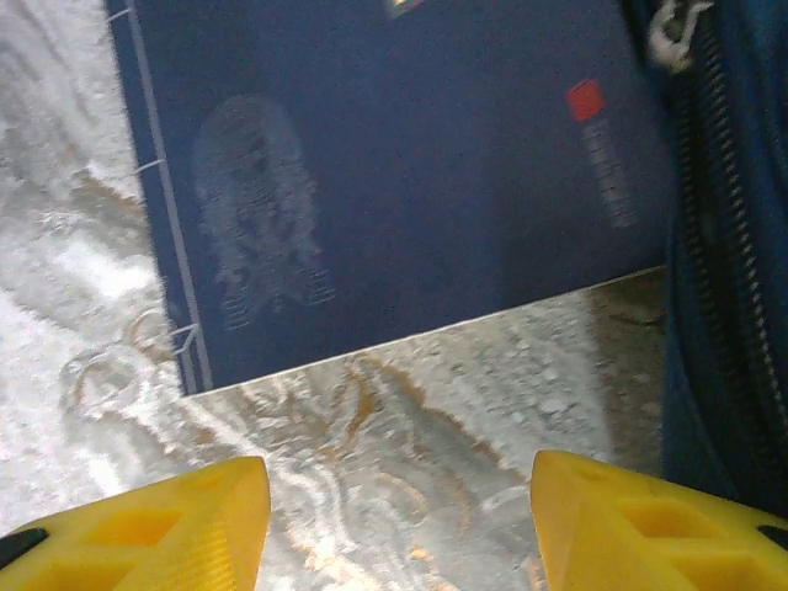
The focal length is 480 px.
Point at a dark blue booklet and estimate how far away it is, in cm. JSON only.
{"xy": [371, 171], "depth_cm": 11.8}
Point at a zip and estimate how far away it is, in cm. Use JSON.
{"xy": [715, 216], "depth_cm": 8.5}
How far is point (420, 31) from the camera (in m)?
0.113
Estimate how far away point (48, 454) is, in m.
0.150
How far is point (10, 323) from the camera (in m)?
0.156
